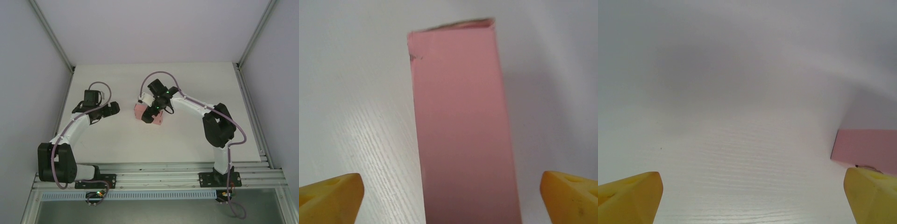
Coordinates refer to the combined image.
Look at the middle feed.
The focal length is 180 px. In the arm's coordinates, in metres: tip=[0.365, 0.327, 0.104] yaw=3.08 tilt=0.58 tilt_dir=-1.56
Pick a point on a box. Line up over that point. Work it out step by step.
Box: at (460, 125)
Going straight down, the gripper lands at: (451, 181)
Offset right in the image ≈ 0.005 m
Offset up in the image ≈ 0.027 m
Image right, in the arm's axes = (cos(yaw), sin(yaw)) = (cos(3.08), sin(3.08)) = (-0.998, 0.062)
Image up, in the arm's axes = (-sin(yaw), cos(yaw)) = (-0.062, -0.998)
Move = offset right × image right + offset up × image up = 0.005 × (-0.998, 0.062) + 0.027 × (-0.062, -0.998) = (-0.007, -0.027) m
Target = tip + move = (0.365, 0.327) + (-0.007, -0.027) = (0.358, 0.300) m
Length of the move = √((-0.007)² + (-0.027)²) = 0.028 m
Lined up already (within 0.02 m)? 0.028 ≥ 0.02, so no
